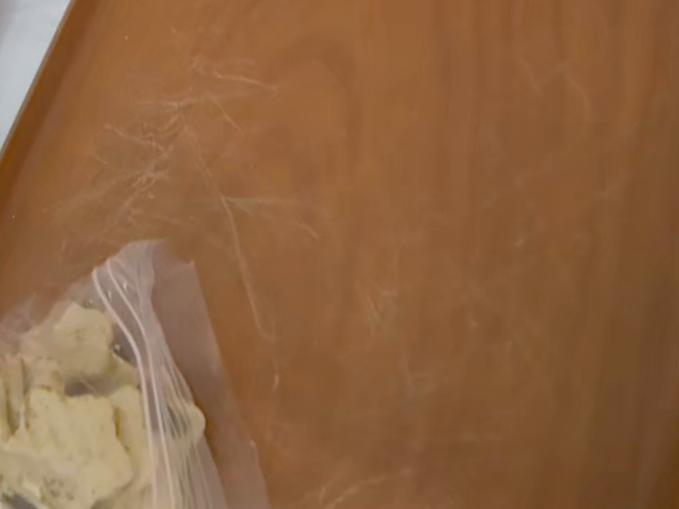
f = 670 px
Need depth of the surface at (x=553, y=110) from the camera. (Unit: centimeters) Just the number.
19.2
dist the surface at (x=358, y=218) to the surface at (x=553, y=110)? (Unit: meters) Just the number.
0.054
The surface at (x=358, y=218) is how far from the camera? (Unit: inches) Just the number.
7.7
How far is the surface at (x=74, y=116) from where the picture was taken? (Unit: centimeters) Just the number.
24.0
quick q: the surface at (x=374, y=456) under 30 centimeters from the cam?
yes
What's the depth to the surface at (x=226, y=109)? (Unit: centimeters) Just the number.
21.9
